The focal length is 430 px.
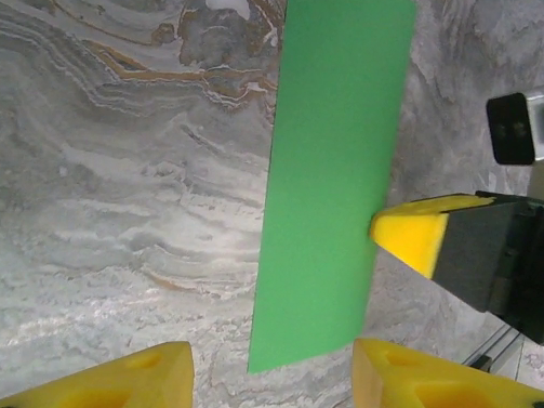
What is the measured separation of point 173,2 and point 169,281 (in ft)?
0.33

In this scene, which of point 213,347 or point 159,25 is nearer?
point 159,25

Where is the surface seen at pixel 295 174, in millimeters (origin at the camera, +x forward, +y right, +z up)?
(206, 11, 14)

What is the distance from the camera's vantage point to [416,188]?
0.30 meters

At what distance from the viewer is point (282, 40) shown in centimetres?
18.4

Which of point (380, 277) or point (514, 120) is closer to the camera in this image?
point (514, 120)

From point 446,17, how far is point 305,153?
0.17 m

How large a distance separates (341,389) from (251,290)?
0.420ft

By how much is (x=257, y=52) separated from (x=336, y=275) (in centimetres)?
13.4

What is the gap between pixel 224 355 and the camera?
19.4 centimetres

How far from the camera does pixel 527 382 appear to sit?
0.69 metres

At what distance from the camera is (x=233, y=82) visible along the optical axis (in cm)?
16.8

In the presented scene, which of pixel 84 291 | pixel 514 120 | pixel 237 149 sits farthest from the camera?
pixel 514 120

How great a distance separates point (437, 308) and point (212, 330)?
0.27 meters

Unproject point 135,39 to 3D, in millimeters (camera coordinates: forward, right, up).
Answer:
(136, -44, 53)

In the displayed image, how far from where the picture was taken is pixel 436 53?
0.29 metres

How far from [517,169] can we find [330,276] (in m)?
0.35

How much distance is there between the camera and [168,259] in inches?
6.35

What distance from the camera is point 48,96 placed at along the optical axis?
12.0cm

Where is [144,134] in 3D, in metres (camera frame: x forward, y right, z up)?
(0.145, -0.044, 0.024)

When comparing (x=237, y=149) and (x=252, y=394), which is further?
(x=252, y=394)

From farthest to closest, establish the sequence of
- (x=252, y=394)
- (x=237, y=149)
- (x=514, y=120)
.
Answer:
1. (x=514, y=120)
2. (x=252, y=394)
3. (x=237, y=149)

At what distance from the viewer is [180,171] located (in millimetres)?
158
